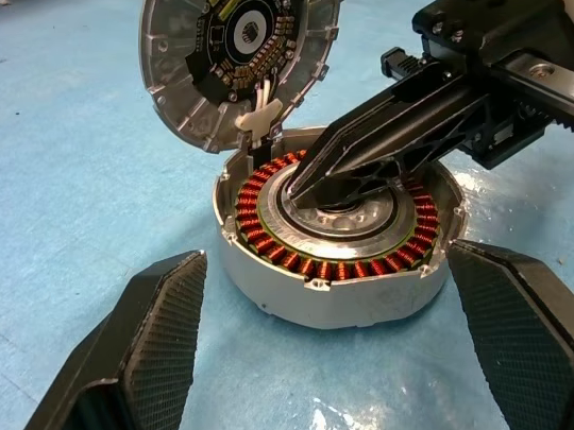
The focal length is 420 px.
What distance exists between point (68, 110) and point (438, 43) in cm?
20.4

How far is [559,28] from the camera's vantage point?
0.126 metres

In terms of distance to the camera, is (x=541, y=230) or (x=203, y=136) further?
(x=541, y=230)

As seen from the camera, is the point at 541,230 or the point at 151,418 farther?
the point at 541,230

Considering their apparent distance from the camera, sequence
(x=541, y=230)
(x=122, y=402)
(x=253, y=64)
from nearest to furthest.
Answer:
(x=122, y=402), (x=253, y=64), (x=541, y=230)

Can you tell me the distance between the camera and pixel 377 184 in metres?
0.151

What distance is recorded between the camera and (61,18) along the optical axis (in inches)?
14.17

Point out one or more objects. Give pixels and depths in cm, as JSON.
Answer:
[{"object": "motor housing", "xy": [335, 247], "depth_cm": 14.1}]

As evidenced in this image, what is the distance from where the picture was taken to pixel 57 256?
0.545 feet

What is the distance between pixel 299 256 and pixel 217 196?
0.037 m

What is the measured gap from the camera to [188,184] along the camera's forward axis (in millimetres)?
200

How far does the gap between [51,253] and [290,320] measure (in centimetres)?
10.1

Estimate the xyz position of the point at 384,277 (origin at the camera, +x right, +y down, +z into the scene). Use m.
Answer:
(0.029, 0.019, 0.125)

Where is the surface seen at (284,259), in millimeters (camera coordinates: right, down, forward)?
(-1, 15, 139)

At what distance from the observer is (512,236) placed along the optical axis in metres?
0.183

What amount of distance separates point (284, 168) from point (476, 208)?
9.3 centimetres

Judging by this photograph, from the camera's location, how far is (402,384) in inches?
5.33

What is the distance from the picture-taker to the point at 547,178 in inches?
8.33
